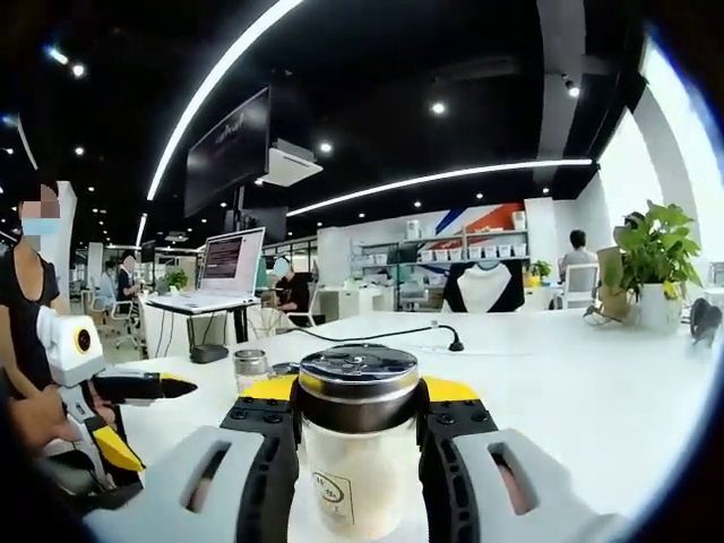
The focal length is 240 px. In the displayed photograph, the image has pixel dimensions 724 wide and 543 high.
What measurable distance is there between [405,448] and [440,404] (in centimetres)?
3.1

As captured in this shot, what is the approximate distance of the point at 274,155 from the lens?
265.0cm

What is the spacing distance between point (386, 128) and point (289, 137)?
1408 millimetres

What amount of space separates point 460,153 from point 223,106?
3562 millimetres

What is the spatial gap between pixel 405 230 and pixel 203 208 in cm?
508.5

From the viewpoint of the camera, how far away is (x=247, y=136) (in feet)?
2.053

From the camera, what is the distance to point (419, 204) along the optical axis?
213.01 inches

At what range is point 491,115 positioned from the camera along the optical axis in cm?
225.0

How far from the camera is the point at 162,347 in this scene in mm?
1375

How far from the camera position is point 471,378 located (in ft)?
1.129

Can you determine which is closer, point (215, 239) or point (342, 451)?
point (342, 451)

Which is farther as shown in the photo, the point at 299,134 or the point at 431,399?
the point at 299,134

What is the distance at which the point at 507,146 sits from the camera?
2.842 metres

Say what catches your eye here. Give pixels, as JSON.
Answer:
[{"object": "potted plant", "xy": [653, 255]}]

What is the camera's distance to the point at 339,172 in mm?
4122

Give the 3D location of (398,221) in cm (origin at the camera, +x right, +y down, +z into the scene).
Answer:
(93.2, -120.1, 559.8)

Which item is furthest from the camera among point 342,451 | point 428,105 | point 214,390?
point 428,105

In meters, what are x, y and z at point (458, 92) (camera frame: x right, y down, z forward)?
(1.126, -2.041, 1.977)
